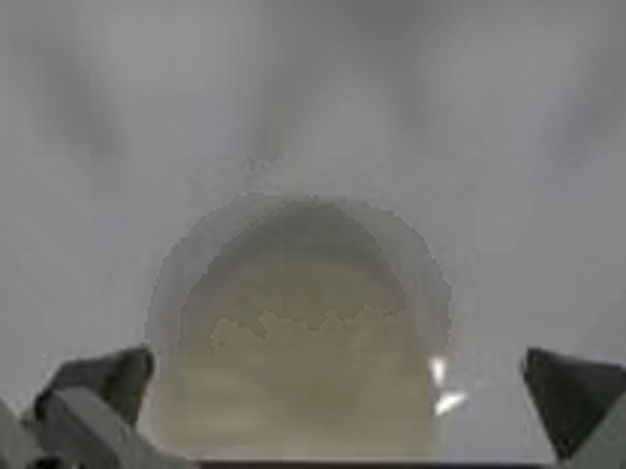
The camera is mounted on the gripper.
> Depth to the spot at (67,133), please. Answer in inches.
11.4 inches
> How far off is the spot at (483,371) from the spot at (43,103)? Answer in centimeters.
15.7 centimeters
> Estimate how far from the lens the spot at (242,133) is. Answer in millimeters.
296 millimeters
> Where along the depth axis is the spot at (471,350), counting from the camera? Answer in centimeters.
31.0 centimeters
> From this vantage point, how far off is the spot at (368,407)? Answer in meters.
0.275 meters
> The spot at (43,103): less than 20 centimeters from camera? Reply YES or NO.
NO
